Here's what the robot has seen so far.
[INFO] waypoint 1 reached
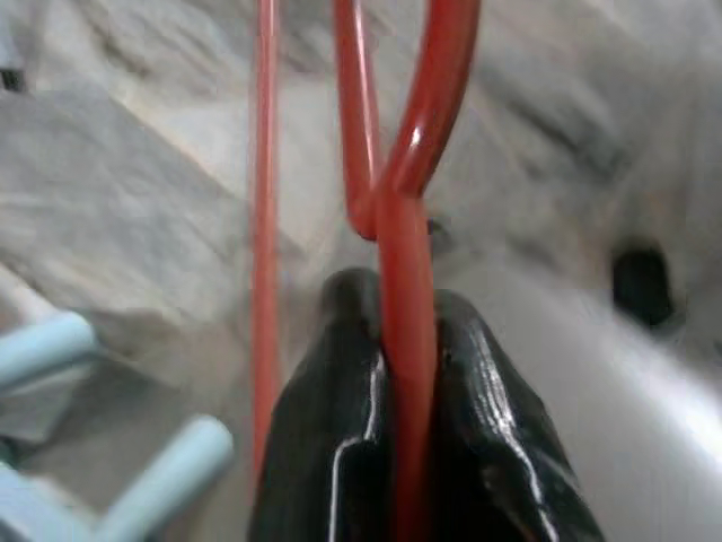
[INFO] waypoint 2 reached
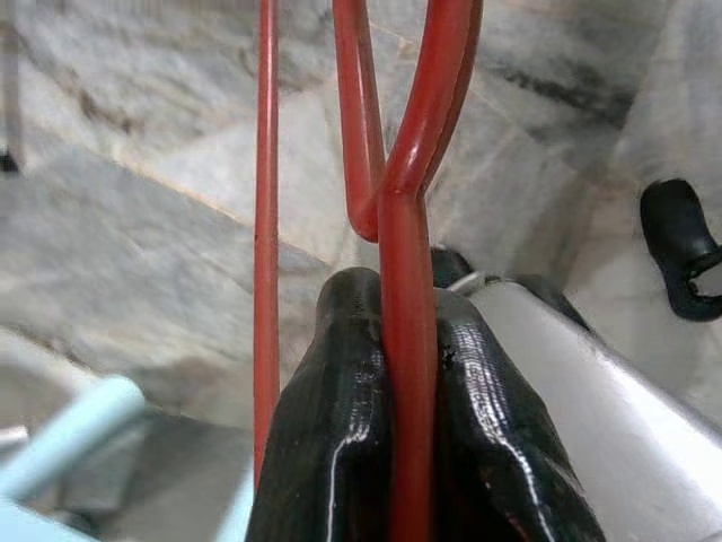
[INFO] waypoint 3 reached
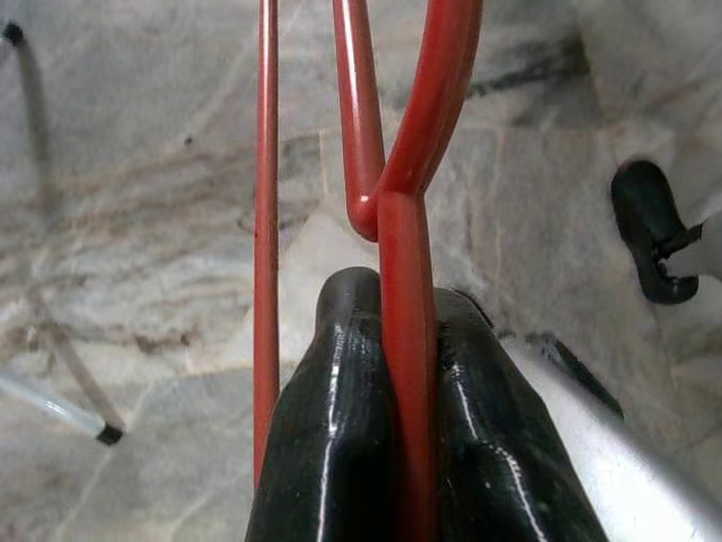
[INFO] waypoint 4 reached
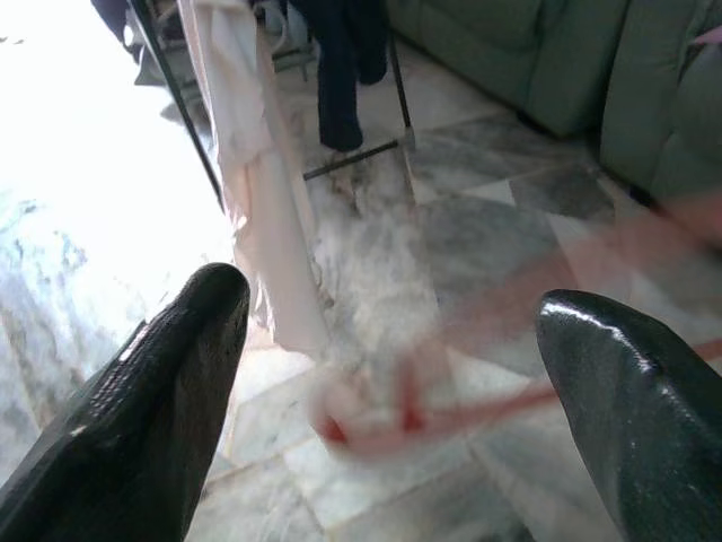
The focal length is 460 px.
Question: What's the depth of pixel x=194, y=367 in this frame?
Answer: 7.1cm

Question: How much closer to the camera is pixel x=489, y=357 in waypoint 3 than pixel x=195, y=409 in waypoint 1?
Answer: 62.8cm

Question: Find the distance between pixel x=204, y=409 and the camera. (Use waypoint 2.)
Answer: 68.9cm

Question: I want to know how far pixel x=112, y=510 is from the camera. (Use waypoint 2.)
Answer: 75.8cm

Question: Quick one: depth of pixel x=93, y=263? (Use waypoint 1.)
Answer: 66.9cm

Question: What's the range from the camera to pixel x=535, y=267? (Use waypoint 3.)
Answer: 62.2cm

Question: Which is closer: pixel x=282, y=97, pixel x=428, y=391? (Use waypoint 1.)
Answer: pixel x=428, y=391

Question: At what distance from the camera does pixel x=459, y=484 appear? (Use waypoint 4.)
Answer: 74.0cm

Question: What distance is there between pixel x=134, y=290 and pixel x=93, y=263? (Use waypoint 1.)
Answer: 7.4cm

